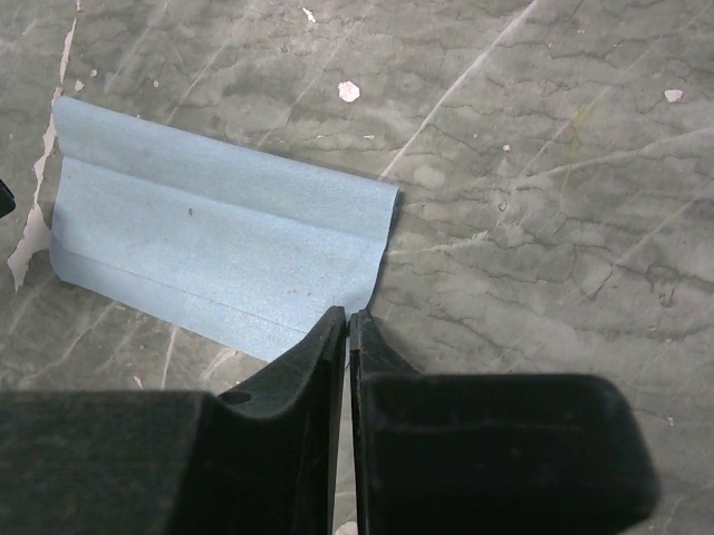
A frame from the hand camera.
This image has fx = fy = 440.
Out of the point at (x=307, y=223) and the point at (x=83, y=449), closest to the camera is the point at (x=83, y=449).
The image puts the point at (x=674, y=506) at a depth of 14 centimetres.
The point at (x=211, y=327) sits 17 centimetres from the camera.
The estimated depth of the point at (x=450, y=214) from the camera is 14 centimetres.
